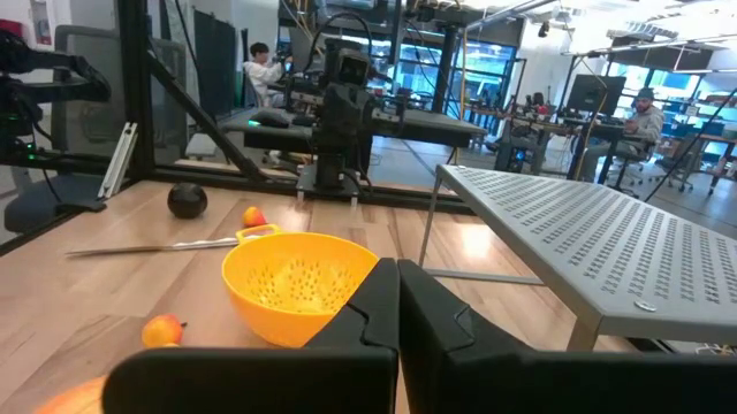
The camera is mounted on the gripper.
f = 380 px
The lateral shift required before the jaws line up with the yellow colander at (295, 274) is 88 mm left.
The picture puts the yellow colander at (295, 274) at a depth of 410 mm.
Looking through the wrist camera, the vertical separation between the gripper's forward line and the yellow colander at (295, 274) is 155 mm down.
